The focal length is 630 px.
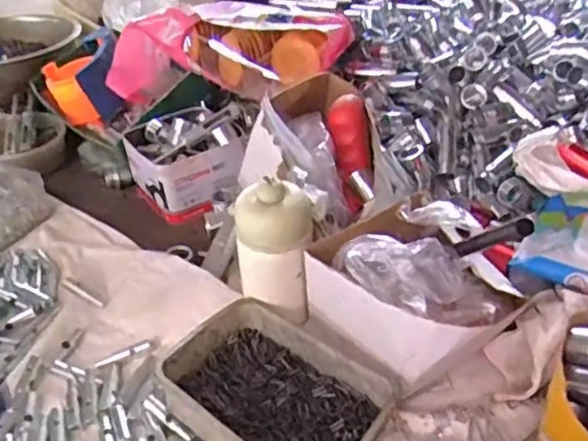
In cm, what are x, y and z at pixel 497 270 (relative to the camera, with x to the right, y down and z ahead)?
(18.4, 4.5, 56.4)

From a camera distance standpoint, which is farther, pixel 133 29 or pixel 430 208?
pixel 133 29

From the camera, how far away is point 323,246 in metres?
0.579

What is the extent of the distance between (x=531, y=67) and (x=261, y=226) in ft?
1.478

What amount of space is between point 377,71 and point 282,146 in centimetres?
26.4

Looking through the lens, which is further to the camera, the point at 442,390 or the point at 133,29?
the point at 133,29

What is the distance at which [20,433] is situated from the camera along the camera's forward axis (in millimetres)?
522

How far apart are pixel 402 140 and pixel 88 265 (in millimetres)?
372

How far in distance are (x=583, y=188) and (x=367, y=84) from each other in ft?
0.999

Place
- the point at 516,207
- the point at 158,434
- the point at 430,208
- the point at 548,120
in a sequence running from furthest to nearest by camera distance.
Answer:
the point at 548,120
the point at 516,207
the point at 430,208
the point at 158,434

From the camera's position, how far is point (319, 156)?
61.1 centimetres

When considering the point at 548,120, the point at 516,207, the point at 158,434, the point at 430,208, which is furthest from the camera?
the point at 548,120

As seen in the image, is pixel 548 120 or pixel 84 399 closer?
pixel 84 399

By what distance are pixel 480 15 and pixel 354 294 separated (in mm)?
513

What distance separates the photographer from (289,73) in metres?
0.775

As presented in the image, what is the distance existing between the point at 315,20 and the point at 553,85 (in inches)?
12.02

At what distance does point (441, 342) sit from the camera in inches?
19.22

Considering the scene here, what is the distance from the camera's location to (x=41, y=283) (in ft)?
2.210

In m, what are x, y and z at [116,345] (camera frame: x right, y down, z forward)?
(-0.165, 0.117, 0.600)

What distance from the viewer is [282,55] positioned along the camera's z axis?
0.794m

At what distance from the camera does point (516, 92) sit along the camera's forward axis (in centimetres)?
74.7

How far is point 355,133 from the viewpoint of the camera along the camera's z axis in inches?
25.81

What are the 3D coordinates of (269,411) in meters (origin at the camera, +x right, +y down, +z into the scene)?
(-0.020, 0.156, 0.519)
